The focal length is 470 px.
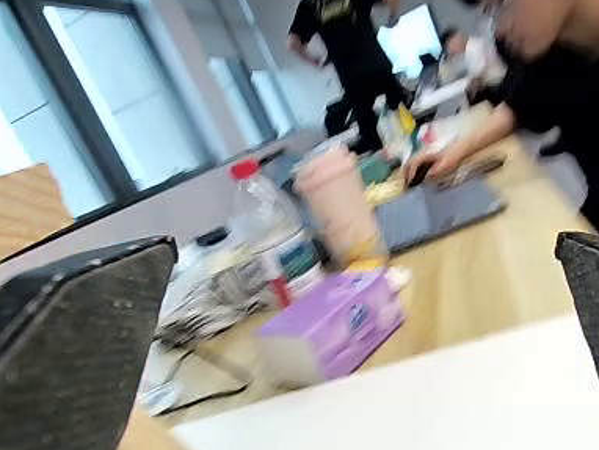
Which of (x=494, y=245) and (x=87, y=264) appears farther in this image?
(x=494, y=245)

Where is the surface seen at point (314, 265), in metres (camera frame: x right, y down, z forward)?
(0.020, 0.052, 0.610)

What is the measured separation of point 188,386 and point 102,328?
1.861 ft

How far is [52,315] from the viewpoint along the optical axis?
2.63 inches

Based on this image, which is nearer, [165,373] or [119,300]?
[119,300]

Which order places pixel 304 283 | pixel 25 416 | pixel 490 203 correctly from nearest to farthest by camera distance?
1. pixel 25 416
2. pixel 304 283
3. pixel 490 203

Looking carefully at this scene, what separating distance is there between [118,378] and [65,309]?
18 mm

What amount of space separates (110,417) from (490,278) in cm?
52.1

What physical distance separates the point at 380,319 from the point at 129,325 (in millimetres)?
442

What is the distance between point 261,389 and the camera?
0.514m

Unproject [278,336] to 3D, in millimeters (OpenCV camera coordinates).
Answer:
(-20, 110, 475)

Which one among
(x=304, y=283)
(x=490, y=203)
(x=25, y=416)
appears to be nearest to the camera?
(x=25, y=416)

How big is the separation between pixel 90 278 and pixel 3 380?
0.018m

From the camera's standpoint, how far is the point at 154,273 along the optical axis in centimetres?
9.5

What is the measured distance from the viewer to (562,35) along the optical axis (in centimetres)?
78.7

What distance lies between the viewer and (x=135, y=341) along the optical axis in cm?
8.6

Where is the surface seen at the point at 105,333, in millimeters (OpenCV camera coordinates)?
(-30, 17, 78)

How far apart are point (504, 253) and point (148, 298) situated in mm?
582

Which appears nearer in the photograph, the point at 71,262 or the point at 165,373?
the point at 71,262

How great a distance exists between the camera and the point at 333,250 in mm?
672

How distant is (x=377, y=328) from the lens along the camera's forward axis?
497 mm

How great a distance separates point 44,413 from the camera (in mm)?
65

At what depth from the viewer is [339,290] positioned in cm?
51.0
